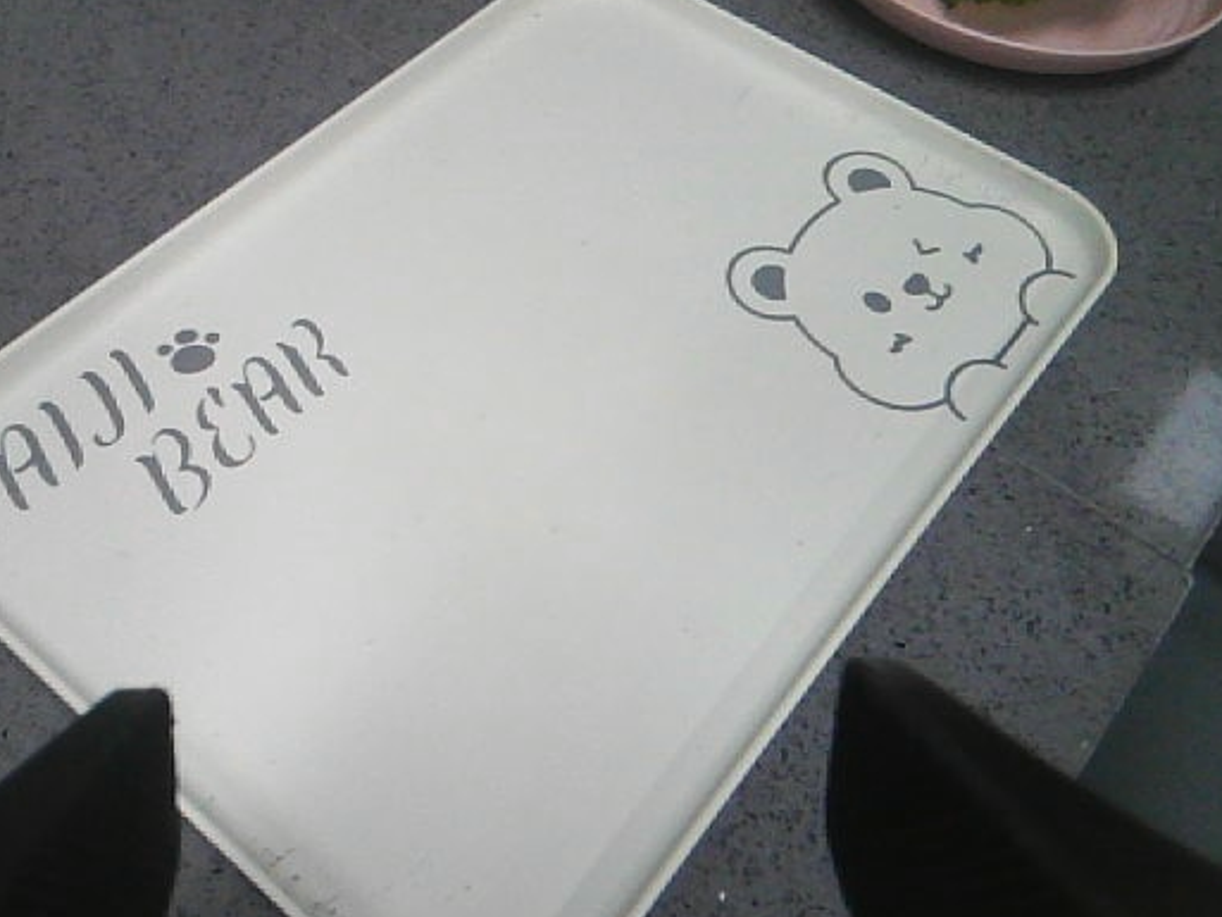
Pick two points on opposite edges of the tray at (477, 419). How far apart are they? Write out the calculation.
True size ≈ 26.5 cm
Edge pixels: (198, 215), (817, 667)
Size in pixels = √((817 − 198)² + (667 − 215)²) = 766 px
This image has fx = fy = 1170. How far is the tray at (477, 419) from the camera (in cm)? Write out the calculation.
Distance from the camera = focal length × true size / size in pixels = 1170 × 26.5 / 766 = 40.5 cm
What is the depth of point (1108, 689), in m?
0.353
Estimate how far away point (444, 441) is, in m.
0.389
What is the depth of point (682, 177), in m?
0.461
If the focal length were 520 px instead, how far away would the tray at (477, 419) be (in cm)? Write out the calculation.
Distance from the camera = focal length × true size / size in pixels = 520 × 26.5 / 766 = 18.0 cm
